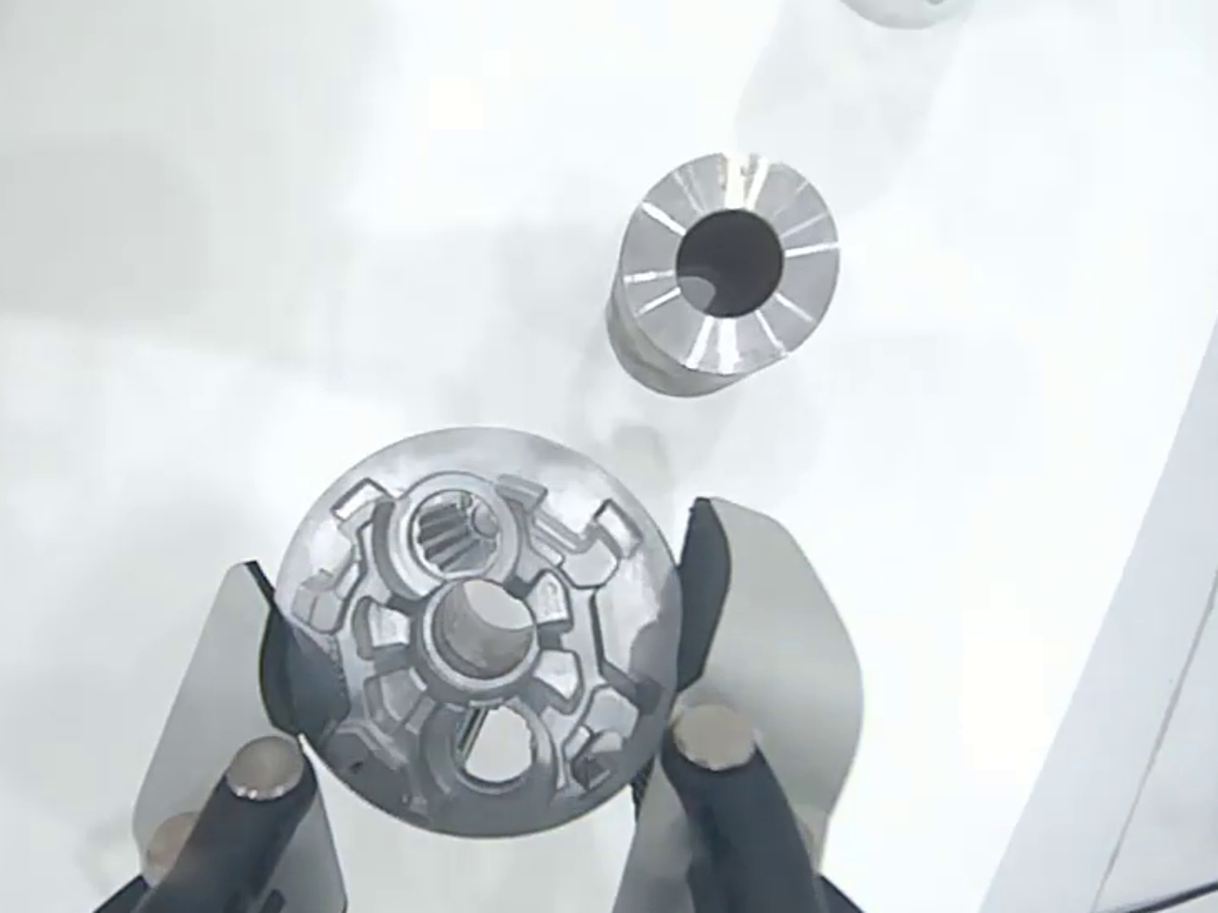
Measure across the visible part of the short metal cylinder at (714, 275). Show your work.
Actual size ≈ 3.7 cm
Edge pixels: (620, 254), (830, 301)
Apparent size = √((830 − 620)² + (301 − 254)²) = 215 px
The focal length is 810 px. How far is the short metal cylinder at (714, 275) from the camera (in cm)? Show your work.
Depth = focal length × actual size ÷ apparent size = 810 × 3.7 ÷ 215 = 13.9 cm
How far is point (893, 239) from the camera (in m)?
0.177
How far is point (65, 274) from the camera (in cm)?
19.8
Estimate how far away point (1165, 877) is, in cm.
81.2
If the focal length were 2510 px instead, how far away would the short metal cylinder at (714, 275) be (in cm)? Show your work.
Depth = focal length × actual size ÷ apparent size = 2510 × 3.7 ÷ 215 = 43.2 cm
